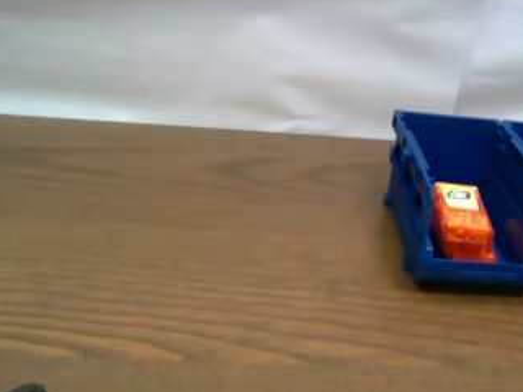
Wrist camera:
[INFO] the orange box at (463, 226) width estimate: 4.3 cm.
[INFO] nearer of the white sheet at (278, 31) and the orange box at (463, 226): The orange box.
